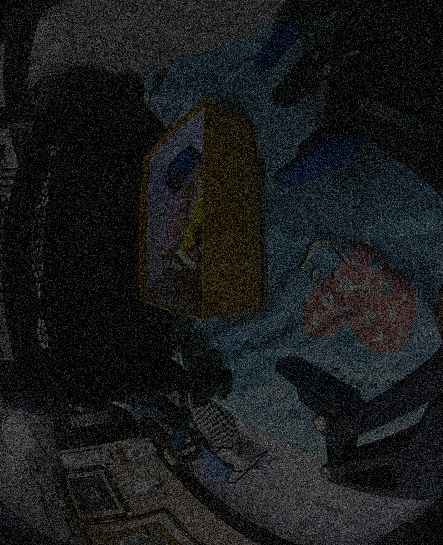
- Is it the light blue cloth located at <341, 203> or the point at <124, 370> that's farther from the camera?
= point at <124, 370>
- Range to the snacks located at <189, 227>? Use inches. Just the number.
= 13.1
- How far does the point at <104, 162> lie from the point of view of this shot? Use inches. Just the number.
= 16.0
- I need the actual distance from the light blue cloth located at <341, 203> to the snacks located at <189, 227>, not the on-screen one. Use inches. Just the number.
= 9.1
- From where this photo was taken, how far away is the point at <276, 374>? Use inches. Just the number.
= 11.6
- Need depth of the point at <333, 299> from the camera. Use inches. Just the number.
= 9.1
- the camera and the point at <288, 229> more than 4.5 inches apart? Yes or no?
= Yes
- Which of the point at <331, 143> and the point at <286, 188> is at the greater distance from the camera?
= point at <286, 188>
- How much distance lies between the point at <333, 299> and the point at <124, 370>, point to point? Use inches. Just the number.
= 16.4
